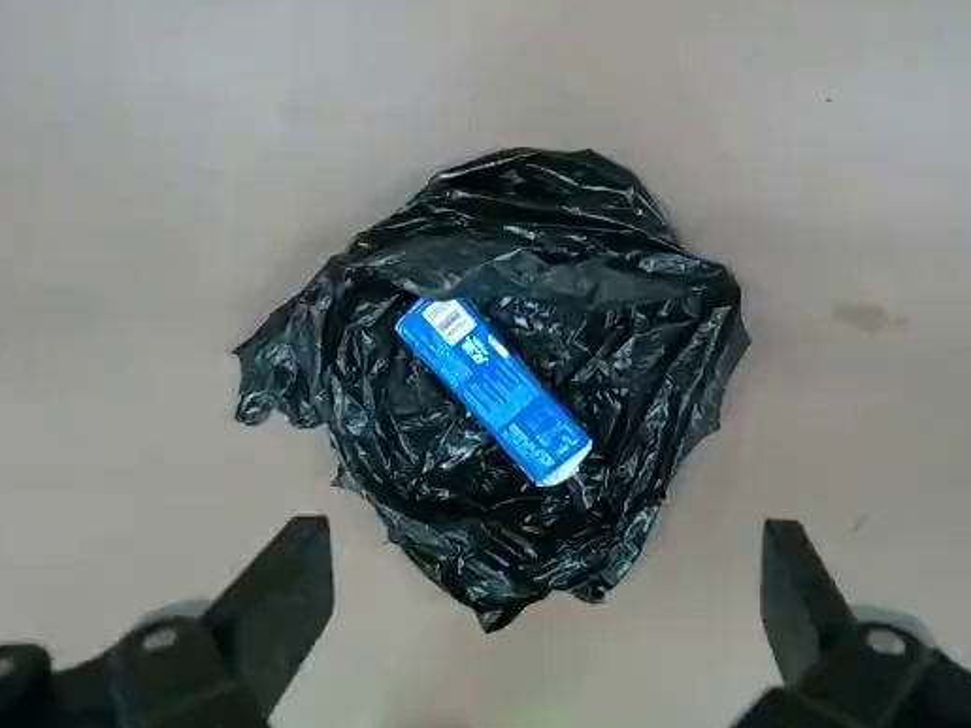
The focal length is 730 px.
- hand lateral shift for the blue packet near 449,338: 0.105 m left.
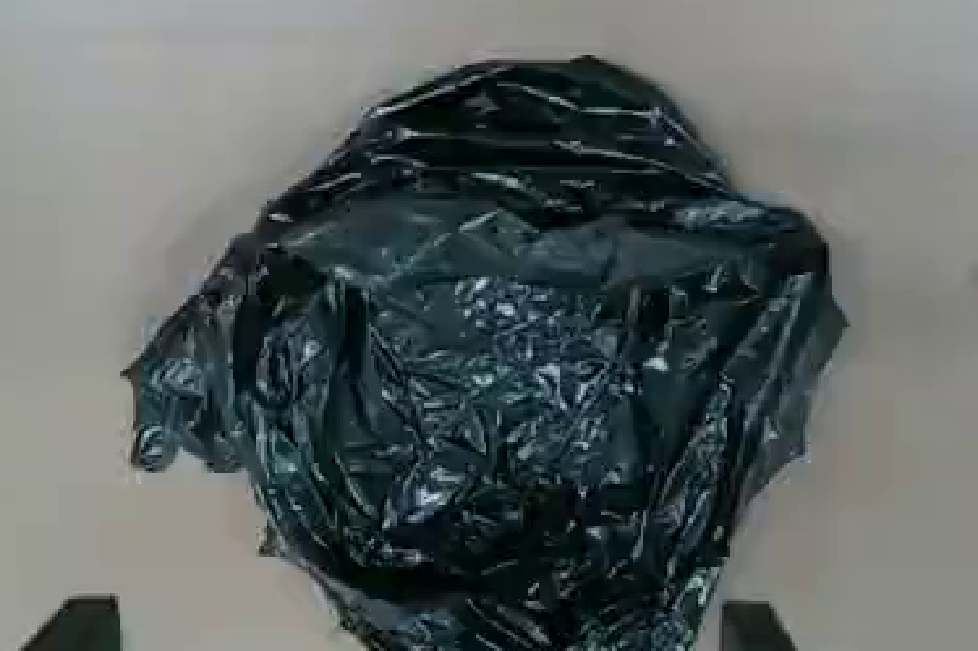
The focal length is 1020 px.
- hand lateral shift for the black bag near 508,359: 0.017 m right.
